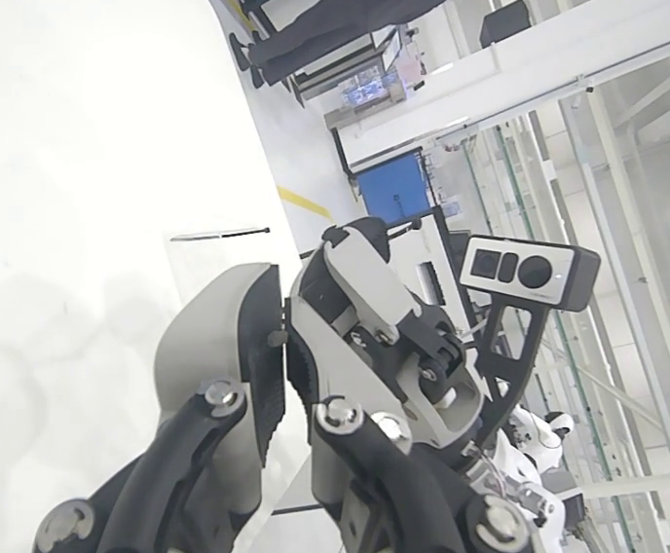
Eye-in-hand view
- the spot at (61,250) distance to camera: 0.217 m
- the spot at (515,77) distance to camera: 2.646 m
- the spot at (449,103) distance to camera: 2.815 m
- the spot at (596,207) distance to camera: 3.819 m
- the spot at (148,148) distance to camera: 0.338 m
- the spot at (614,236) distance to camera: 3.845 m
